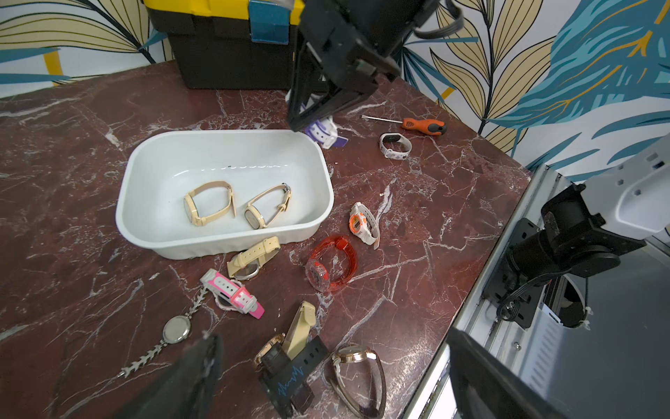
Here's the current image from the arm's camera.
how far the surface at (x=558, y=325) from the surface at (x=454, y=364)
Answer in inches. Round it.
16 inches
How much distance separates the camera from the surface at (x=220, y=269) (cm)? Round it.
31 centimetres
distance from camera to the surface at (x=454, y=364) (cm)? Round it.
9 centimetres
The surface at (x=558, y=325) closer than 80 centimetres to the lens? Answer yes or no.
yes
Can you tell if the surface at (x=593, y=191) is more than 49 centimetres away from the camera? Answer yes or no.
no
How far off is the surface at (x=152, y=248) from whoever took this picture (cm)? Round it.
24 centimetres
